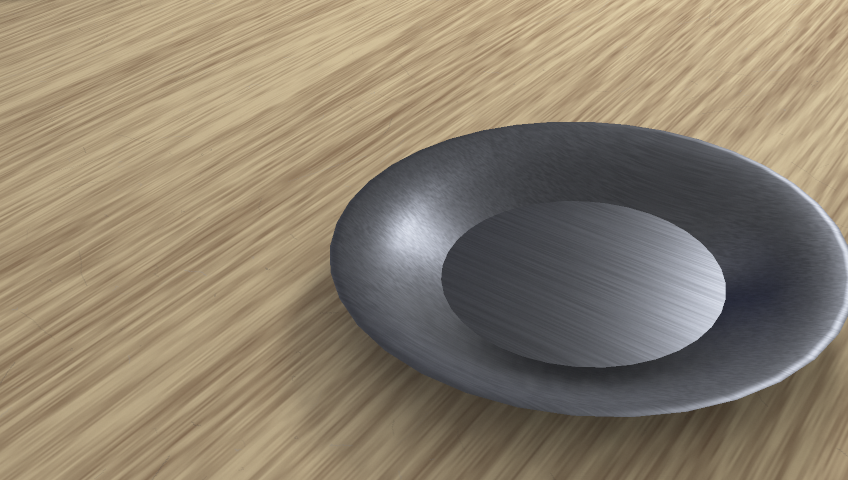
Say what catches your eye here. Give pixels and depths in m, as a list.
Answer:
- plate [591, 269]: 0.339 m

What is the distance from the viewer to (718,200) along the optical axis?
35.9cm

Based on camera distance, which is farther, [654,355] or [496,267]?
[496,267]

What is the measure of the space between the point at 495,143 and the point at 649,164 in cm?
6.2

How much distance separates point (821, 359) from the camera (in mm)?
301

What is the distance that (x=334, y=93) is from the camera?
1.568 feet

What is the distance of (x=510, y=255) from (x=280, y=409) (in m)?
0.10

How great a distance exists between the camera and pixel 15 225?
38.6 cm

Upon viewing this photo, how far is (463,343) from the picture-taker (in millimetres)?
301

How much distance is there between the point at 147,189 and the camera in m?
0.41

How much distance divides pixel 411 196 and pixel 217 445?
0.13m

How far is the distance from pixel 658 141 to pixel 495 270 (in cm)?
9.6

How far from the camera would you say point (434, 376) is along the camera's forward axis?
0.27 meters

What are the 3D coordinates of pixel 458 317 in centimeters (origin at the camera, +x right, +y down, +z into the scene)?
(1.1, 2.6, 31.9)

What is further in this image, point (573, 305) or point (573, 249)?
point (573, 249)

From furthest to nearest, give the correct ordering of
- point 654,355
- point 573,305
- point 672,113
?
point 672,113, point 573,305, point 654,355

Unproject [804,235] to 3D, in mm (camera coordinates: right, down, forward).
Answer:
(131, -2, 329)

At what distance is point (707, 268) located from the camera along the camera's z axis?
0.34 metres
